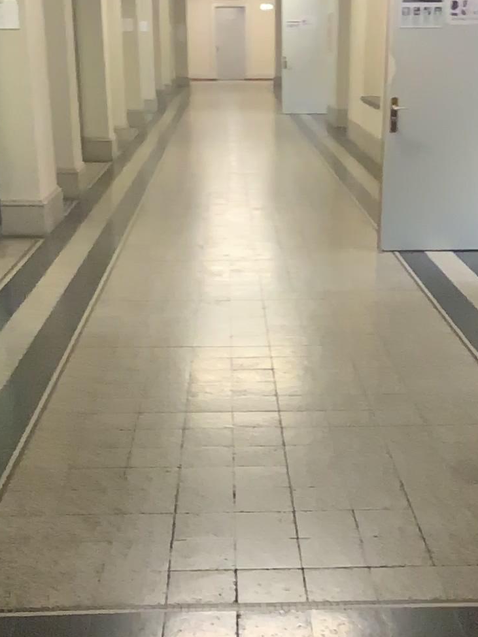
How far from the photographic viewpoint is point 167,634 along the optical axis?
8.86 feet

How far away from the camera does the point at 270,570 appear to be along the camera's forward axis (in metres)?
3.04

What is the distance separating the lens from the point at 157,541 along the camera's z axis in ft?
10.6

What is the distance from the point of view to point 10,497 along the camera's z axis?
11.7 ft

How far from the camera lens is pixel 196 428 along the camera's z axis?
418cm

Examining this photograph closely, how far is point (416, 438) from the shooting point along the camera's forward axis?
4040 millimetres

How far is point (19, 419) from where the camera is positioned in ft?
14.1

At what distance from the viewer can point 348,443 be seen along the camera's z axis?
400cm
